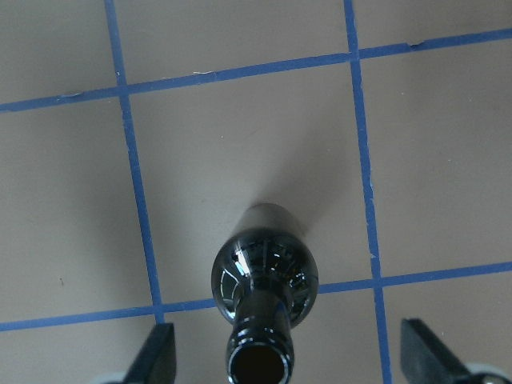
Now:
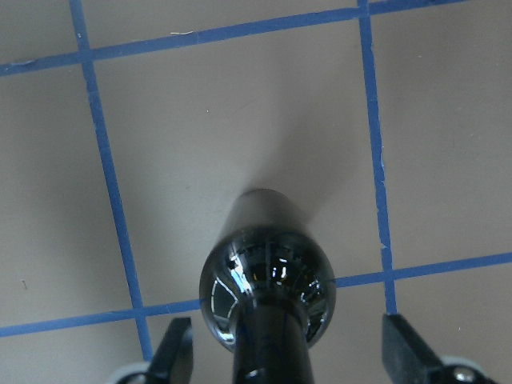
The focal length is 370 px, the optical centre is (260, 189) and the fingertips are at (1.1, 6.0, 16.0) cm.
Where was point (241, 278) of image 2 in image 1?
[242, 265]
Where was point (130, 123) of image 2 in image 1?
[156, 146]
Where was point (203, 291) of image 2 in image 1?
[214, 282]
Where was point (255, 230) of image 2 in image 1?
[256, 231]
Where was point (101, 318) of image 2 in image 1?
[125, 313]
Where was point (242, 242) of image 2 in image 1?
[245, 240]
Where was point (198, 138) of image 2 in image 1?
[213, 160]
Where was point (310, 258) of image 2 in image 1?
[298, 256]
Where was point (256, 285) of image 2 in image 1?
[254, 269]
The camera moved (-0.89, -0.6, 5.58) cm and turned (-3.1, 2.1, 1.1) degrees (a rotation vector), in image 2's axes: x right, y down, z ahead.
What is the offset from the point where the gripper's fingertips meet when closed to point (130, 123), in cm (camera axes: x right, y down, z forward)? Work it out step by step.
Match in image 1: (156, 146)
Lens distortion: small
With the camera's turn undone = (156, 146) rotated by (3.1, -2.1, -1.1) degrees = (139, 127)
Disparity in x = 139 - 130 = 9 px, too small to triangulate
Depth by eye ≈ 32.7 cm
Right of the camera = (x - centre x) × depth / focal length = (130 - 260) × 32.7 / 370 = -11.5 cm
Down from the camera = (y - centre y) × depth / focal length = (123 - 189) × 32.7 / 370 = -5.8 cm
From the fingertips = (right, down, depth) - fingertips = (-11.5, -5.8, 32.7) - (1.1, 6.0, 16.0) = (-12.6, -11.8, 16.7) cm
Between the fingers? no
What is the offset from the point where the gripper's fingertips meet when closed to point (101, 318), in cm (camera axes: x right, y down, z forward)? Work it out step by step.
Match in image 1: (125, 313)
Lens distortion: small
With the camera's turn undone = (125, 313) rotated by (3.1, -2.1, -1.1) degrees = (114, 295)
Disparity in y = 295 - 318 = -23 px
Pixels from centre = 295 - 189 = 106 px
Depth = (focal length × move down - pixels from centre × move ahead) / disparity = (370 × (-0.6) - 106 × 5.58) / (-23) = (-222 - 591.48) / (-23) = -813.48 / (-23) = 35.4 cm
Right of the camera = (x - centre x) × depth / focal length = (101 - 260) × 35.4 / 370 = -15.2 cm
Down from the camera = (y - centre y) × depth / focal length = (318 - 189) × 35.4 / 370 = 12.3 cm
From the fingertips = (right, down, depth) - fingertips = (-15.2, 12.3, 35.4) - (1.1, 6.0, 16.0) = (-16.3, 6.3, 19.4) cm
Between the fingers? no
